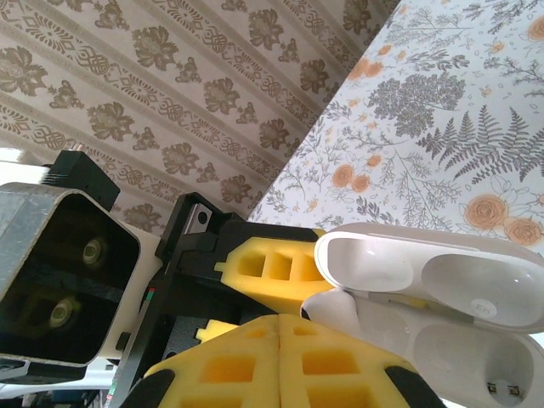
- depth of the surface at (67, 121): 52.5 cm
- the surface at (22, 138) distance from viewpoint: 50.8 cm
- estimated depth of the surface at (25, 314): 7.8 cm
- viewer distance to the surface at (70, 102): 51.5 cm
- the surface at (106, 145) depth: 56.6 cm
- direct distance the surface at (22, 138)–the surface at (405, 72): 60.6 cm
